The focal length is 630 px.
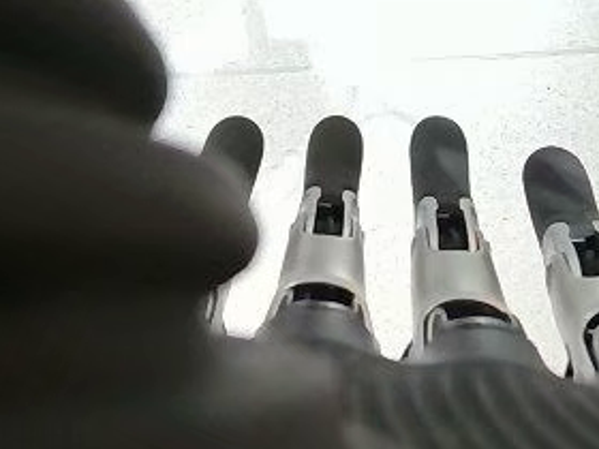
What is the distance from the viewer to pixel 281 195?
60.8 cm

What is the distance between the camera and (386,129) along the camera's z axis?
1.858 feet

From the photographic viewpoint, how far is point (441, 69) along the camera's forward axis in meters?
0.538

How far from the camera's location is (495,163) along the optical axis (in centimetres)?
56.6

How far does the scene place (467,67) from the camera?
53.4 cm
